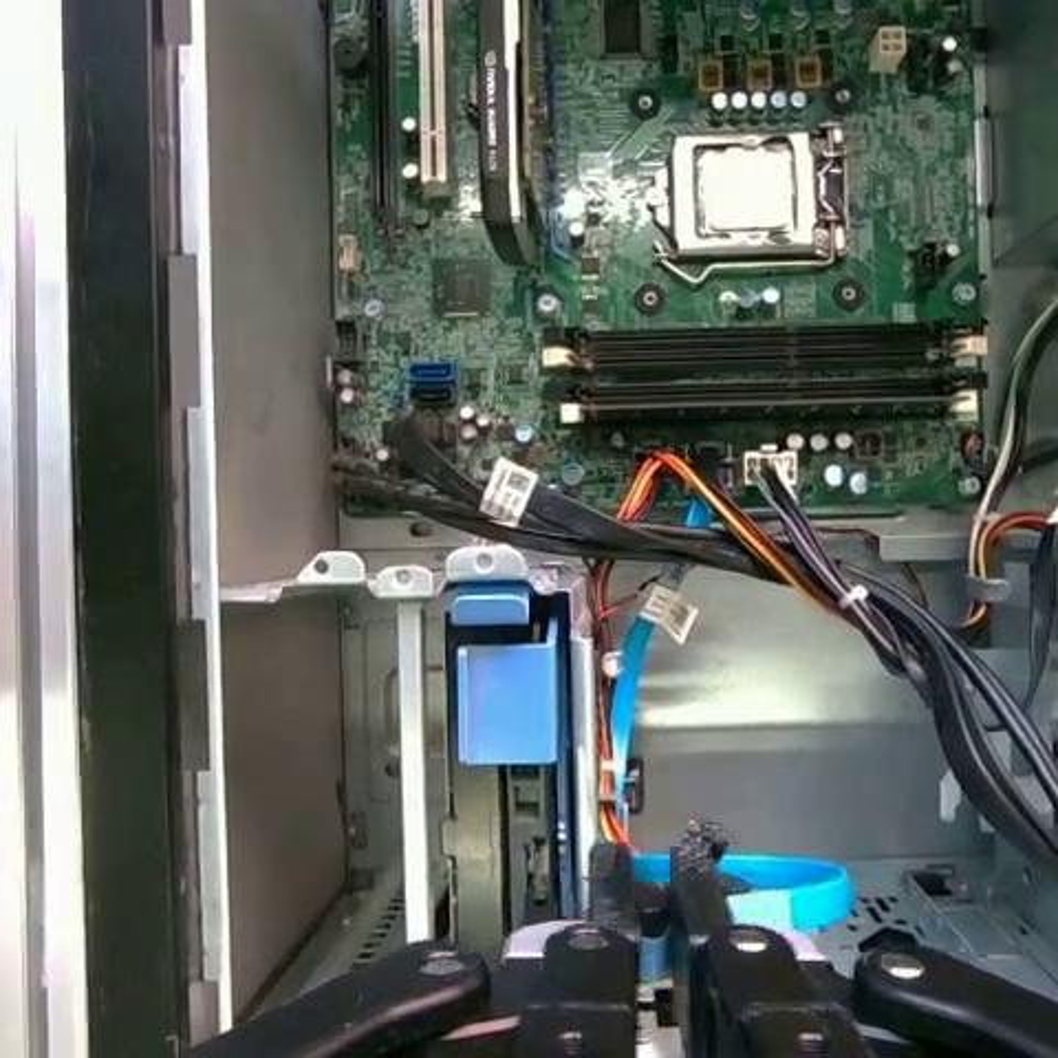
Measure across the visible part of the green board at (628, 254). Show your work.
Real span: about 24.0 cm
Opposite edges: (340, 254), (977, 254)
Span in the image = 977 - 340 = 637 px
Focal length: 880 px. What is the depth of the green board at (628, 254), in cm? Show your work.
Depth = focal length * real span / span in the image = 880 * 24.0 / 637 = 33.2 cm
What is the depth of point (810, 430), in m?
0.325
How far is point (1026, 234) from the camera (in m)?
0.310
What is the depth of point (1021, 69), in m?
0.308
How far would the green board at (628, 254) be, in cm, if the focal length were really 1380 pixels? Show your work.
Depth = focal length * real span / span in the image = 1380 * 24.0 / 637 = 52.0 cm
